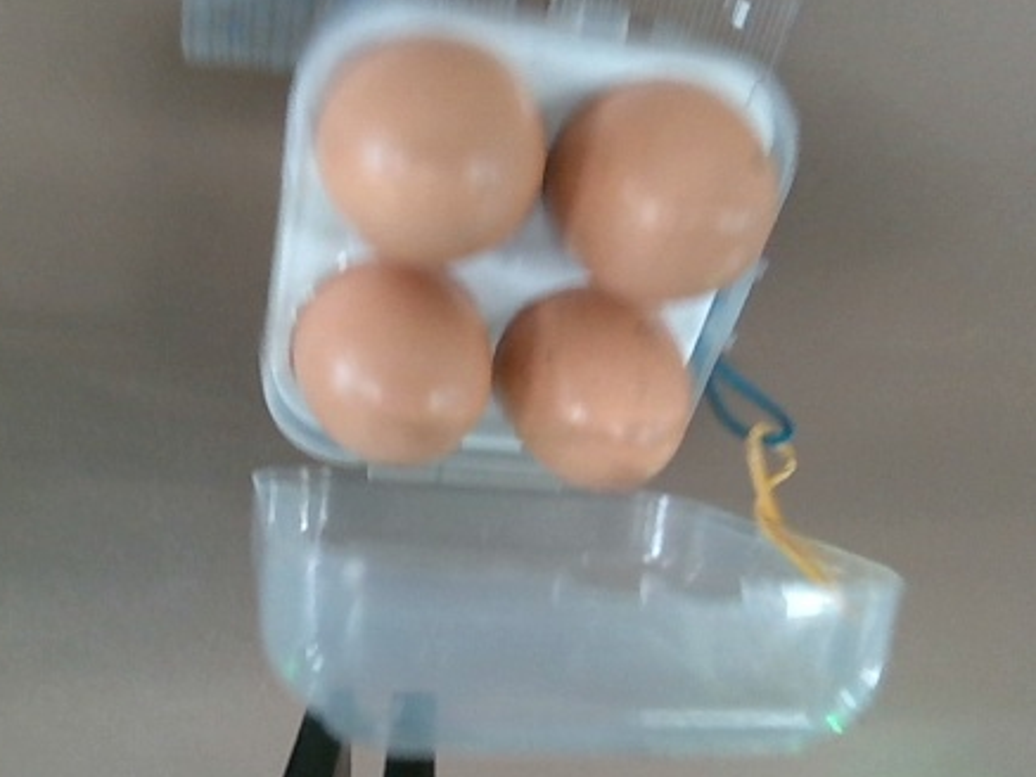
The real-world width of the egg at (427, 129) is close to four centimetres.
